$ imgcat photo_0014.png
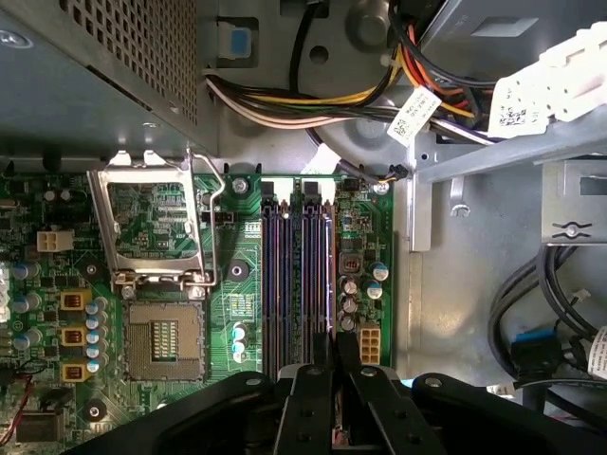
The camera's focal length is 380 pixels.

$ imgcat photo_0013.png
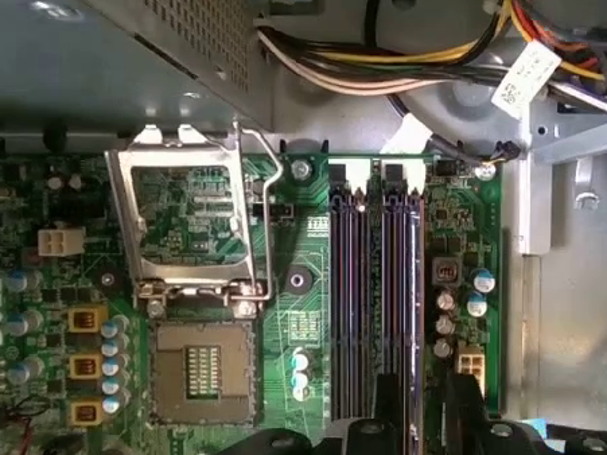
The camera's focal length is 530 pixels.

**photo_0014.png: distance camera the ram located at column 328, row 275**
7 inches.

